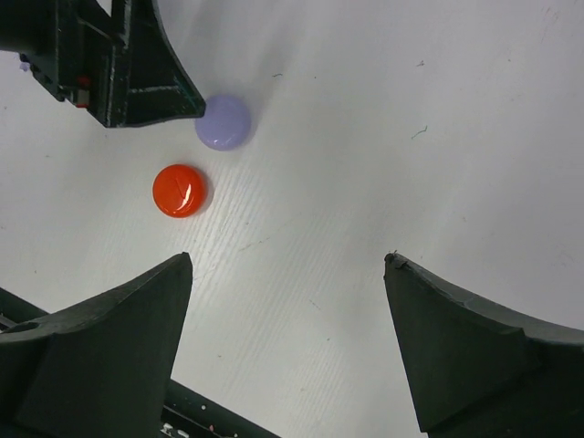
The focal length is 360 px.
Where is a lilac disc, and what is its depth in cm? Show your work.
Position in the image: (224, 128)
Opposite edges: (211, 148), (237, 98)
Apparent size = √((237 − 211)² + (148 − 98)²) = 56 px
Actual size ≈ 5.1 cm
Distance from the camera = focal length × actual size ÷ apparent size = 360 × 5.1 ÷ 56 = 32.8 cm
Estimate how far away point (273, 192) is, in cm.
32.6
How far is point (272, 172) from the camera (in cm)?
32.6
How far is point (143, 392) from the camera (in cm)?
10.1
